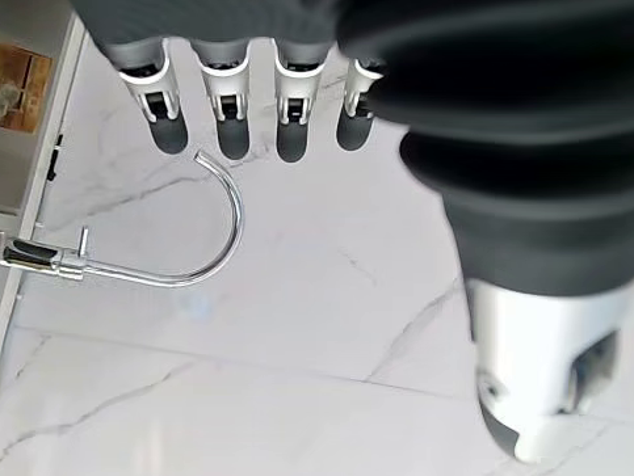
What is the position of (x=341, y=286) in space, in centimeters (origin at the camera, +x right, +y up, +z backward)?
(4.9, -9.9, -81.9)

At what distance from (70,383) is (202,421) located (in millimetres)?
233

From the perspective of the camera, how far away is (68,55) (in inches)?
24.35

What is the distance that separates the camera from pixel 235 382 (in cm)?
74.1

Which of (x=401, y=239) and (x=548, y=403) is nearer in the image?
(x=548, y=403)

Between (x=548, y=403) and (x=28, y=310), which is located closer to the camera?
(x=548, y=403)

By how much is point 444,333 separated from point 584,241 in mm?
909

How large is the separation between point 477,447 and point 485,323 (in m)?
1.037

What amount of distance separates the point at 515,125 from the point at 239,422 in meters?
0.796

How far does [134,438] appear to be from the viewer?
2.222 ft

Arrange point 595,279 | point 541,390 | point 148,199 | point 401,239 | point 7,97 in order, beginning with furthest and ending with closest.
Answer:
point 401,239
point 148,199
point 7,97
point 541,390
point 595,279

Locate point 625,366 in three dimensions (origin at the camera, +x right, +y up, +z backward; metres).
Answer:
(0.819, -0.344, -1.122)

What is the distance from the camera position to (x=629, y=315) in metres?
1.097

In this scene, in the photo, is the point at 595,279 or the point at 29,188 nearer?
the point at 595,279

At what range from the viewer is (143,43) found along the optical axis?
99 mm

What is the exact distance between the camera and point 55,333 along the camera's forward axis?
631mm

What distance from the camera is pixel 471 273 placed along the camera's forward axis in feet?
0.265

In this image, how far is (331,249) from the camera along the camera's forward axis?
0.811 metres

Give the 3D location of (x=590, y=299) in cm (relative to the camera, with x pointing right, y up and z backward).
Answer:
(4.3, -1.0, -6.7)

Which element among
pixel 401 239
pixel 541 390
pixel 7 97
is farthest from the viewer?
pixel 401 239

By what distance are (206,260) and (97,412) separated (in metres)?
0.310

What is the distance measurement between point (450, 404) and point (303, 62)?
0.952 meters

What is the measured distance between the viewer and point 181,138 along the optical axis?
0.504 feet
